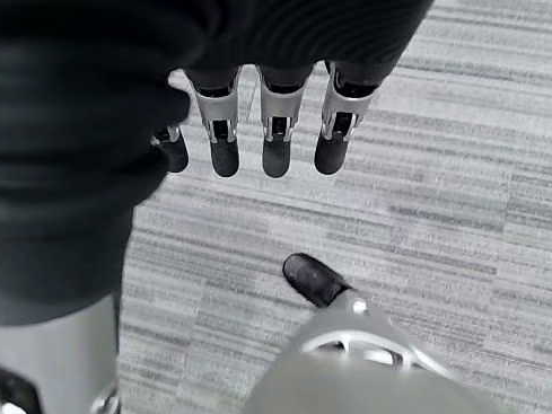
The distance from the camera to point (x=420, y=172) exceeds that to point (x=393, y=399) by 0.466 m.
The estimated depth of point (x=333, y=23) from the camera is 0.079 m.
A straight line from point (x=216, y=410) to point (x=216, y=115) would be 0.567 m long.
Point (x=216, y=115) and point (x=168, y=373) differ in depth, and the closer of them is point (x=216, y=115).
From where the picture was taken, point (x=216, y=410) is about 0.565 m away.
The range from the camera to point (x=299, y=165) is 0.647 m.
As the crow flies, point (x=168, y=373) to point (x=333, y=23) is 0.634 m.
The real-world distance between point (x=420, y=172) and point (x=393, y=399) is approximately 0.521 m.
